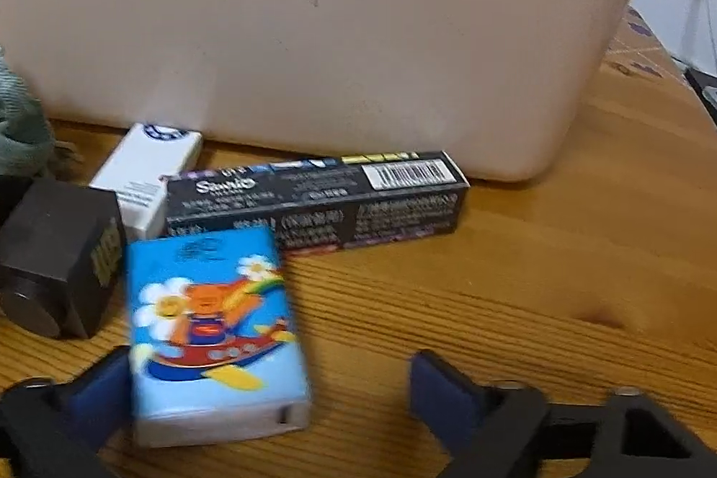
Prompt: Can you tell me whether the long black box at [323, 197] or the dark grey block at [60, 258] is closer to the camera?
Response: The dark grey block.

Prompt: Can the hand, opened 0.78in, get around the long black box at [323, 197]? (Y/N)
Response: N.

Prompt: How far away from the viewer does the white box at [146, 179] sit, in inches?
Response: 8.0in.

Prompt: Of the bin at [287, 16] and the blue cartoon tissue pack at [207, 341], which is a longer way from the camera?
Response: The bin.

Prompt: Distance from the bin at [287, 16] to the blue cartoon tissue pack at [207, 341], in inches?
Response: 4.4in.

